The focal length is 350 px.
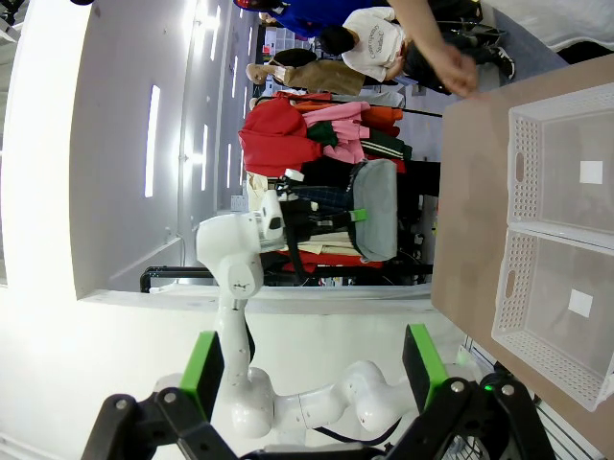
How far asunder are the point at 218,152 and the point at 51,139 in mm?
3749

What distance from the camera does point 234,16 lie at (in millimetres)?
5077

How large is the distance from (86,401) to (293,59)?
308.4cm

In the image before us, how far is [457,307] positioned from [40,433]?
305.5 centimetres

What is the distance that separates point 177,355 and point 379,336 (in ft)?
3.90

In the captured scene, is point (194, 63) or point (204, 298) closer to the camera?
point (204, 298)

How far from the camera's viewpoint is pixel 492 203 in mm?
701

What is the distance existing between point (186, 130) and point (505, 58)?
336.1cm

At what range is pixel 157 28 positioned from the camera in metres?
2.54

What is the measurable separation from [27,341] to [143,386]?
0.93m

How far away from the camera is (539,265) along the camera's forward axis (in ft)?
1.77

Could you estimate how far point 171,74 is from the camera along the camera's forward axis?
3121 millimetres

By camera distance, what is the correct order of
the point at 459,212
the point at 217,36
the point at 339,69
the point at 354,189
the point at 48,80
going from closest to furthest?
the point at 354,189 < the point at 459,212 < the point at 48,80 < the point at 339,69 < the point at 217,36

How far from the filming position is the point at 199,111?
415.8 cm

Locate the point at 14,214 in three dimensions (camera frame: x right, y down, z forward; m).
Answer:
(-1.827, -0.133, 1.621)

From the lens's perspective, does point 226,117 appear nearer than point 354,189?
No

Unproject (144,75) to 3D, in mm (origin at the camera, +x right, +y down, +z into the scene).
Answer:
(-1364, -1342, 2483)

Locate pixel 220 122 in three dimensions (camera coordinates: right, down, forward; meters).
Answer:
(-1.363, -1.770, 5.141)

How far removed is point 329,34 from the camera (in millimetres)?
1786

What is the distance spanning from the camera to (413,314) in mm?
1952

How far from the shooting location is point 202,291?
218.1 cm

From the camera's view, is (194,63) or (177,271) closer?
(177,271)

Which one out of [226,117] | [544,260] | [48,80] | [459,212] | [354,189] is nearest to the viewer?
[544,260]
